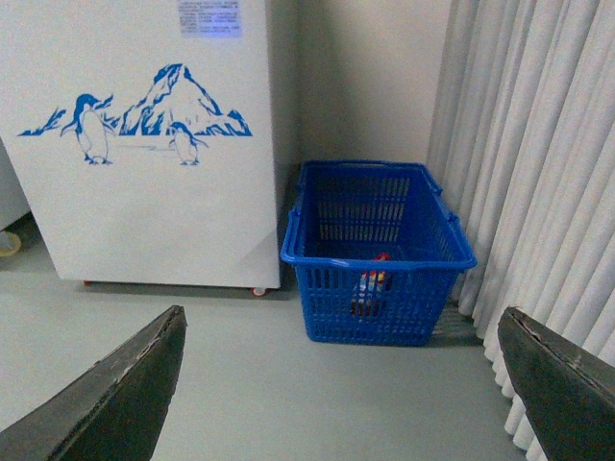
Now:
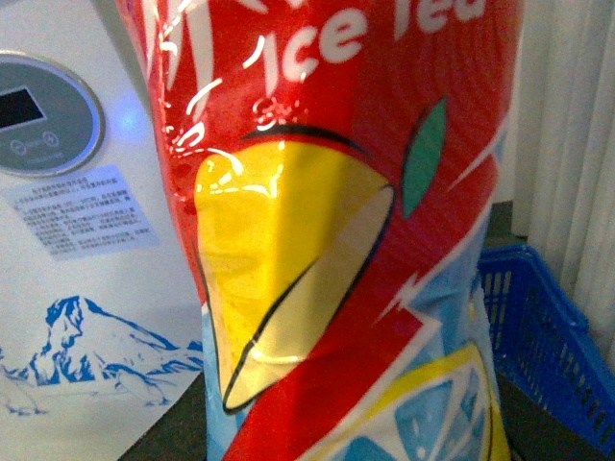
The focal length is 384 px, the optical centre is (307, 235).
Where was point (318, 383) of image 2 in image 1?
out of view
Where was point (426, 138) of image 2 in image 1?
out of view
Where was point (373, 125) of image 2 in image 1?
out of view
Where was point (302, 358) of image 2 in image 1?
out of view
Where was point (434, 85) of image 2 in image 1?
out of view
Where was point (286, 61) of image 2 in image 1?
out of view
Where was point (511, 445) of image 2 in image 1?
on the gripper
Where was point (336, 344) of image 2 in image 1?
out of view
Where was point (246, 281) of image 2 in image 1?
out of view
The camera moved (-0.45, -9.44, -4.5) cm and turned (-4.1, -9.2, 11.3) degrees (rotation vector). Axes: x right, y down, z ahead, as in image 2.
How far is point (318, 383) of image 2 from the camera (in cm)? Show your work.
Same point in image 1: out of view, so can't triangulate
Depth by eye ~ 6.1 cm
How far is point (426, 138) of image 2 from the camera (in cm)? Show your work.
Same point in image 1: out of view, so can't triangulate
Depth by eye ~ 6.2 cm
